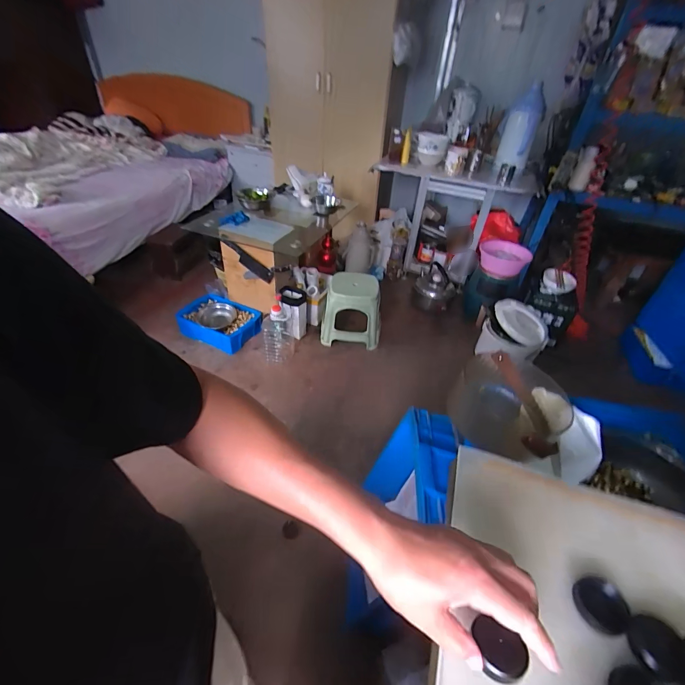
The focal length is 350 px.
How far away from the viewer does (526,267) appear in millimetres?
1806

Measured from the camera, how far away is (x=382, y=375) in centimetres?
175.2

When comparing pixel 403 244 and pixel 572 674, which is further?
pixel 403 244

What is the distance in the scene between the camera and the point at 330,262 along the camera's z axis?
2.167 meters

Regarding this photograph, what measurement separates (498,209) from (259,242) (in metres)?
1.577

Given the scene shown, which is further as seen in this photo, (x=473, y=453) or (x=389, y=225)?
(x=389, y=225)

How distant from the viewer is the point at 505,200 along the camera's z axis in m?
2.119

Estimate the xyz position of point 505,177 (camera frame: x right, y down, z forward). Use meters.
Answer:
(0.778, -0.786, 1.667)

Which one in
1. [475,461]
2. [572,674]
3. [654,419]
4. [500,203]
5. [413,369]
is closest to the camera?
[572,674]

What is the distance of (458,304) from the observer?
200.3 cm

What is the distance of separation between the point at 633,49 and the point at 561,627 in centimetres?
184.3

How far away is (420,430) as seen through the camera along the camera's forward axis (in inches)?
32.14

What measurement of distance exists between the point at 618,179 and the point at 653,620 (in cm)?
205.3

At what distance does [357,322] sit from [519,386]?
41.74 inches

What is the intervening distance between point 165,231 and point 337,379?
1.459 meters

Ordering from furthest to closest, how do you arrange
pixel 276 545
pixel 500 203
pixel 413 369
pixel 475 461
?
pixel 500 203, pixel 413 369, pixel 276 545, pixel 475 461

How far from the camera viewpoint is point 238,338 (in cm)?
170.9

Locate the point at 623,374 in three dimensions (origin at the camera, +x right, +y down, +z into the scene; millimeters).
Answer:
(1351, 156, 1684)

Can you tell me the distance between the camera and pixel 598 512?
0.400m

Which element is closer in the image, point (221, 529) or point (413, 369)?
point (221, 529)

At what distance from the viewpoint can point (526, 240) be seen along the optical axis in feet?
7.093

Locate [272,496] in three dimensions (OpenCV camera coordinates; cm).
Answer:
(-6.8, 15.0, 34.0)

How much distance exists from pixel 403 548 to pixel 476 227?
7.344 feet
